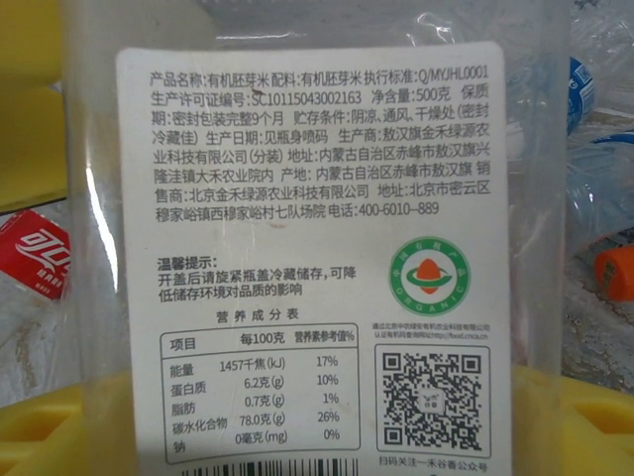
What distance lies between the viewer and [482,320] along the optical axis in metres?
0.058

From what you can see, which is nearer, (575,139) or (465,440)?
(465,440)

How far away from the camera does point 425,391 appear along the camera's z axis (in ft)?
0.192

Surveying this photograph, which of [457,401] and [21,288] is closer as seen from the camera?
[457,401]

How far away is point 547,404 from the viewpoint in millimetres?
70

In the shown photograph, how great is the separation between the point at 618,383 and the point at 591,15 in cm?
32.2

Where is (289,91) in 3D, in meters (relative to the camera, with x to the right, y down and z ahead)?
(-0.004, -0.023, 0.059)

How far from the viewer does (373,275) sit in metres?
0.059

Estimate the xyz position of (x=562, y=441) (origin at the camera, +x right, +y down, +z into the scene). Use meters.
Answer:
(0.041, 0.034, 0.065)

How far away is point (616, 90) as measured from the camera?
33.2cm

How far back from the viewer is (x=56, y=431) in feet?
0.206

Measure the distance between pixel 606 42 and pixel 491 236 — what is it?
395mm

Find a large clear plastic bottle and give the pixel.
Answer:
(307, 198)

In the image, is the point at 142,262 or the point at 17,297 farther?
the point at 17,297

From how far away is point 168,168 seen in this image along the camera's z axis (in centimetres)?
6.0

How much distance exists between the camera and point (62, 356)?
0.929 feet

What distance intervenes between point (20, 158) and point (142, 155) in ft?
0.368
